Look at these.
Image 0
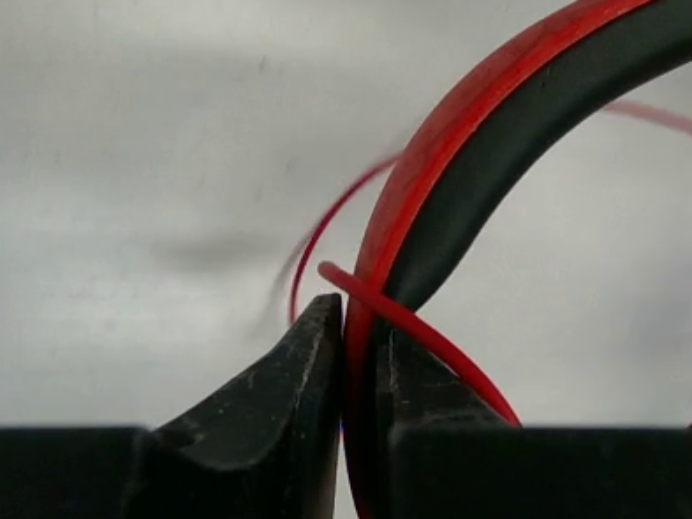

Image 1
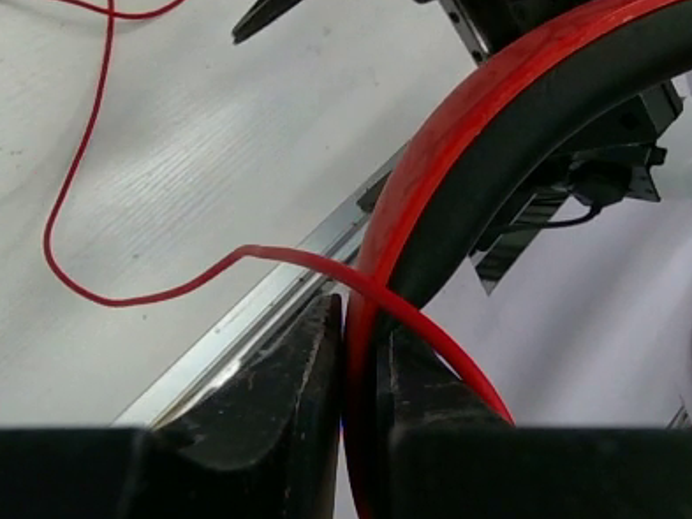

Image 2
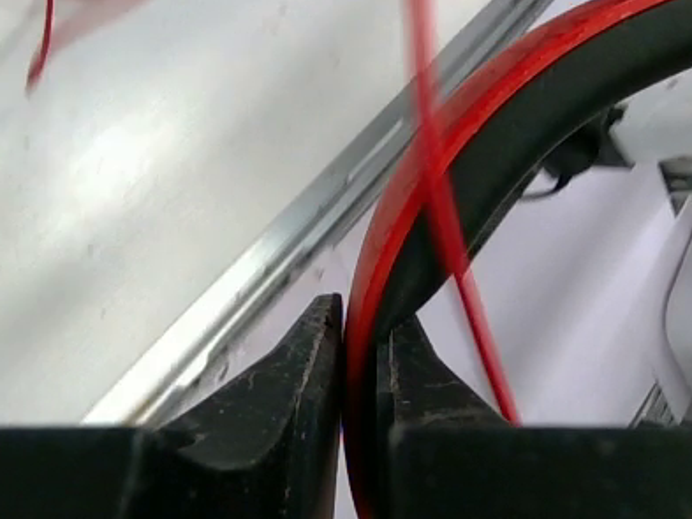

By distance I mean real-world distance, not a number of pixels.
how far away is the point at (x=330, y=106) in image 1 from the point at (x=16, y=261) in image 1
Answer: 9.0 inches
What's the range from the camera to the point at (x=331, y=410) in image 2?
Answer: 4.2 inches
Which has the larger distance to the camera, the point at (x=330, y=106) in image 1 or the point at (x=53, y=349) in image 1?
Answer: The point at (x=330, y=106) in image 1
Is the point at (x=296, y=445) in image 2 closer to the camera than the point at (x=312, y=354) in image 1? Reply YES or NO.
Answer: YES
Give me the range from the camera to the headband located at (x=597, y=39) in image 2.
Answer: 4.2 inches
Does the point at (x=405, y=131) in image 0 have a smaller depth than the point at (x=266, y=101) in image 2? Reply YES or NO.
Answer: YES
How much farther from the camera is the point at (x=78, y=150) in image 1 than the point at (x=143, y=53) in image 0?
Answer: 5.4 inches
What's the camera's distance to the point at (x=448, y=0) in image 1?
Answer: 11.5 inches
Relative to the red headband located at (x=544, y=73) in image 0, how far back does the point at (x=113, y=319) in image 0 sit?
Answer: 6.9 inches
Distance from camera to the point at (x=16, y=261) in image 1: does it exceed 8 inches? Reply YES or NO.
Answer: YES
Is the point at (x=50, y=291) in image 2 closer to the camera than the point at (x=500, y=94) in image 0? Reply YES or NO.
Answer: NO
